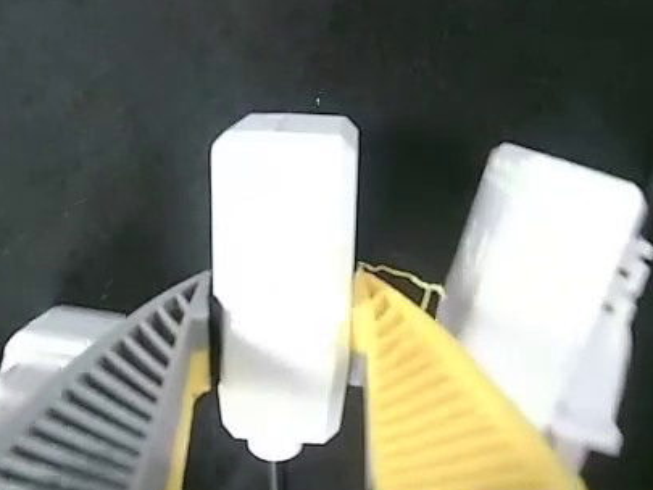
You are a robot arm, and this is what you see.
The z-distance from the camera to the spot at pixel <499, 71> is 0.143 m.
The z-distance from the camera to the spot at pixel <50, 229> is 0.156 m.
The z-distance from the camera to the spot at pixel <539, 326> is 0.126 m.
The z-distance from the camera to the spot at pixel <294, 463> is 0.165 m.
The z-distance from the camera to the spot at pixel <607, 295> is 0.136 m.
